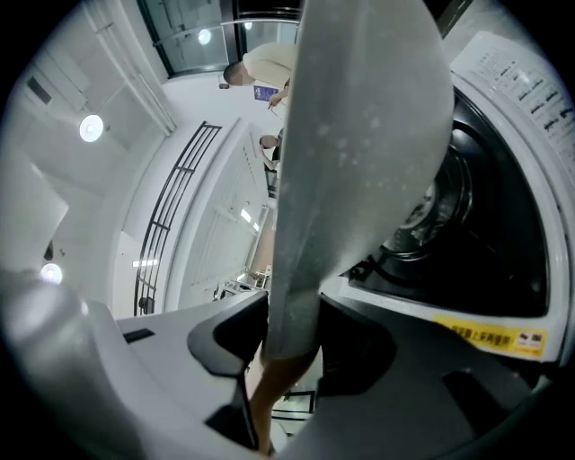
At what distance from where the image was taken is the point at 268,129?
276.0cm

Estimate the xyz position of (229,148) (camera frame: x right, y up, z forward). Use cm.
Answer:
(-122.9, 166.2, 242.8)

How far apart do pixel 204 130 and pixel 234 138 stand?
1153mm

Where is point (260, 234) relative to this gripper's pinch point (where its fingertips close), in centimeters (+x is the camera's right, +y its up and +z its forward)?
(-141.2, -19.9, 663.8)

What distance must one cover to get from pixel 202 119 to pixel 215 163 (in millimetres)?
1754

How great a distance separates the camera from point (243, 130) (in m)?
2.521

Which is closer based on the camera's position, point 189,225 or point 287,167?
point 287,167

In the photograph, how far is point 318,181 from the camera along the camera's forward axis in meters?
0.134

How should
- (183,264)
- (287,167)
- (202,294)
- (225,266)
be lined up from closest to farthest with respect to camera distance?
1. (287,167)
2. (183,264)
3. (202,294)
4. (225,266)

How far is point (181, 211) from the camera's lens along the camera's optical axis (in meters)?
2.087

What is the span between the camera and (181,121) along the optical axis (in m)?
2.639

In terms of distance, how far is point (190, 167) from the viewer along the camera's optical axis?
2.470m

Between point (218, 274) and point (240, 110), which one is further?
point (218, 274)

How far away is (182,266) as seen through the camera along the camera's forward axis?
6.651ft

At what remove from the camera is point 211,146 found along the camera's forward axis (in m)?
2.339

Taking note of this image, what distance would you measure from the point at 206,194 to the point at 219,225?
52.02 inches

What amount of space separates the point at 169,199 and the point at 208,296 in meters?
3.101

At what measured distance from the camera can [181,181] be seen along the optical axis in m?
2.410

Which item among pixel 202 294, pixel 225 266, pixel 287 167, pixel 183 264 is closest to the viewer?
pixel 287 167

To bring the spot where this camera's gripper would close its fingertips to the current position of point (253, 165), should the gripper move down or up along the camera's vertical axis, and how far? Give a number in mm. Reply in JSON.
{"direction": "up", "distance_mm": 2166}

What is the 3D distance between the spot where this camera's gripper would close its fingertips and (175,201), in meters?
3.313

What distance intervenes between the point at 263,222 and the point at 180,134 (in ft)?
16.525

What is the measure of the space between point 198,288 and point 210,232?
150.4cm

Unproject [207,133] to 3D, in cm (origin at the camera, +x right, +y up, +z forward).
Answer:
(-200.6, 236.9, 264.6)

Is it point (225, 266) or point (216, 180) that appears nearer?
point (216, 180)

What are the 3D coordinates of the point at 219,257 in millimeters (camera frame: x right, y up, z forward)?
(-2130, -871, 3849)
